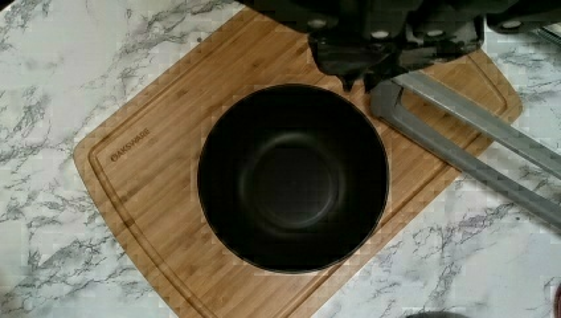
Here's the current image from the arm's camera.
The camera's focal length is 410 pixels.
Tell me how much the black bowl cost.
The photo doesn't show what the bowl cost, so I can't tell.
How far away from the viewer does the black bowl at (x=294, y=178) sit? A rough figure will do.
about 42 cm
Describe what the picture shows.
An empty black bowl sits on a wooden cutting board on a white and grey marbled surface, with dark and grey gripper parts reaching in from the top and right.
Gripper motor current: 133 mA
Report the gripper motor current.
133 mA
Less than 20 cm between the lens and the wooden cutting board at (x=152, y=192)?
no
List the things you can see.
Bowl, wooden board, marbled surface, part of a gripper
